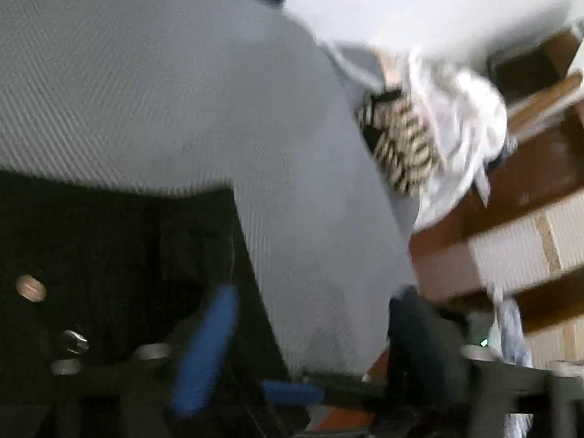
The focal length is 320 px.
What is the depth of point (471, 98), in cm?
100.7
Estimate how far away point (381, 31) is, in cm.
79.5
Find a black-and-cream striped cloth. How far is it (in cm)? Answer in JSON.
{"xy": [400, 141], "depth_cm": 75.6}
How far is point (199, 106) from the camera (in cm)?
27.8
